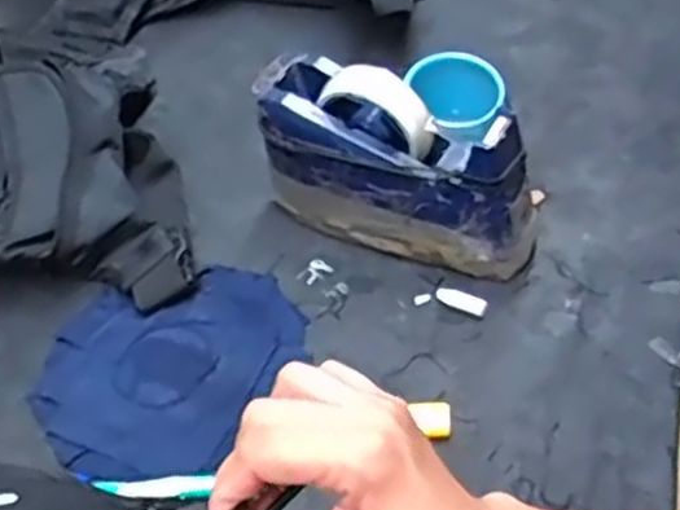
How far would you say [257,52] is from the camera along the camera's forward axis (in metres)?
0.860

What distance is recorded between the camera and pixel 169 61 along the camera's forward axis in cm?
87.3

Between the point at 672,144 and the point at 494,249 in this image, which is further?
the point at 672,144

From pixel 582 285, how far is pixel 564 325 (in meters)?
0.039

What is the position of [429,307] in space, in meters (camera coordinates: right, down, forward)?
(0.066, 0.038, 0.634)

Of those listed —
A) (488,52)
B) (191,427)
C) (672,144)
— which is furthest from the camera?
(488,52)

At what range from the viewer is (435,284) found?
0.647m

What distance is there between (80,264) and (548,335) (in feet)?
1.110

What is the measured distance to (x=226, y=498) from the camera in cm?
32.2

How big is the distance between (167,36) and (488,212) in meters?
0.432

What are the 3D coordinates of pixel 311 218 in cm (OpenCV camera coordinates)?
(-2.0, -2.8, 68.6)

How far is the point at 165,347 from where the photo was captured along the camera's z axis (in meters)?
0.623

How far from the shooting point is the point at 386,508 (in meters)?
0.310

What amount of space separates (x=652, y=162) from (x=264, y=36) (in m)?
0.388

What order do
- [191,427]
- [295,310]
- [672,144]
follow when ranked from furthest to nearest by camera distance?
[672,144], [295,310], [191,427]

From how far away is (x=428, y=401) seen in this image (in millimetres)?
565

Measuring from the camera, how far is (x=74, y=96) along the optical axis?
2.385 ft

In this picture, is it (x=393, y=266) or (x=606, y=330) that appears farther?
(x=393, y=266)

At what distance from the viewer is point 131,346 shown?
62.1 centimetres

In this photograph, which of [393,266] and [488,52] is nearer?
[393,266]

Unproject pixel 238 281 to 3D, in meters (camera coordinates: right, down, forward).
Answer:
(-0.073, 0.020, 0.664)

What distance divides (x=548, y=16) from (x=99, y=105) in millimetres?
430

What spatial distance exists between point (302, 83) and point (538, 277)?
0.227 metres
